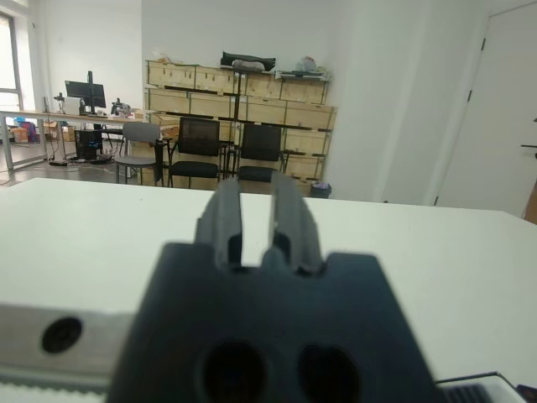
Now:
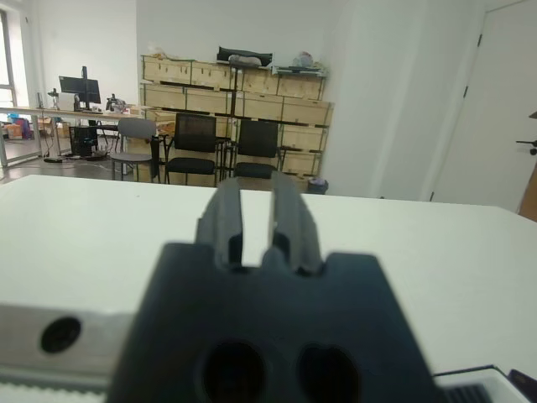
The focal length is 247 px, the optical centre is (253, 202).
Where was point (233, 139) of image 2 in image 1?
[236, 143]
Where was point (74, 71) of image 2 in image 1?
[80, 76]
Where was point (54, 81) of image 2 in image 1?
[60, 86]
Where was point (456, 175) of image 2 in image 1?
[460, 180]
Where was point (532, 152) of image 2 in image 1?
[536, 156]
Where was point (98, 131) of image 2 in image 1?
[103, 135]
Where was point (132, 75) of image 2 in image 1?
[137, 80]
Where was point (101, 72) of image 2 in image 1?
[107, 76]
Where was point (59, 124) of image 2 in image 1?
[65, 128]
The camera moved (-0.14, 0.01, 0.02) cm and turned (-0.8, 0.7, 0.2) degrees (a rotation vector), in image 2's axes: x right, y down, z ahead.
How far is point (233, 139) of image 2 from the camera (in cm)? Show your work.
In image 1: (236, 143)
Lens distortion: small
Corrected for the turn = (236, 143) rotated by (0.8, -0.7, -0.2) degrees = (233, 139)
Disparity in x = 233 - 233 = 0 px, too small to triangulate
Depth ≈ 287.2 cm
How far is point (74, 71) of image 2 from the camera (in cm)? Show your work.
In image 1: (80, 76)
Lens distortion: small
Corrected for the turn = (80, 76) rotated by (0.8, -0.7, -0.2) degrees = (74, 71)
Disparity in x = 74 - 74 = 0 px, too small to triangulate
Depth ≈ 380.2 cm
